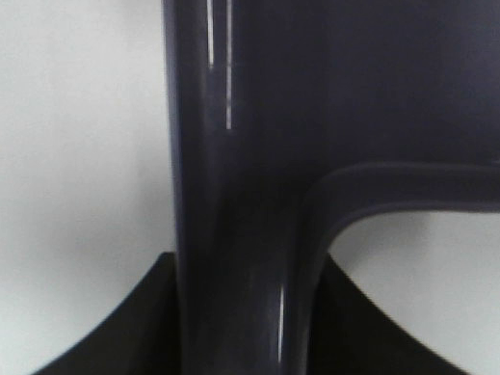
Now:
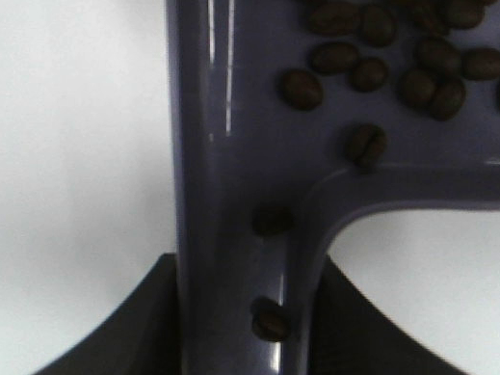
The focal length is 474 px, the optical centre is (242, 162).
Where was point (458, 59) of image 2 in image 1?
out of view
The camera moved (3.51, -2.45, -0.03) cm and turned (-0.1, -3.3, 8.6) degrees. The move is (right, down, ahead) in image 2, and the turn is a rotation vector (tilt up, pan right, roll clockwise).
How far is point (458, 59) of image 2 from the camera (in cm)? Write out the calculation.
Match in image 1: out of view, so can't triangulate
Depth ≈ 11.9 cm
